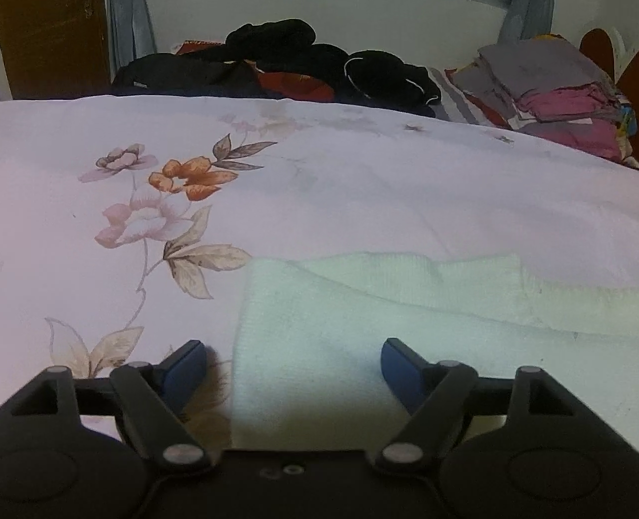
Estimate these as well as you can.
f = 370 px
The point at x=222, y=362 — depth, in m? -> 0.148 meters
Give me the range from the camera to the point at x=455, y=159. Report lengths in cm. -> 28.3 centimeters
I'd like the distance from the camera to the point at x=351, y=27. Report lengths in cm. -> 144.3 centimeters
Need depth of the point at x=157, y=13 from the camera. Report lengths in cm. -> 134.5 centimeters
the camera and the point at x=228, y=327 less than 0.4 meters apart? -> yes
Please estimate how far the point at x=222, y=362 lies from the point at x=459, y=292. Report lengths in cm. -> 12.0 centimeters
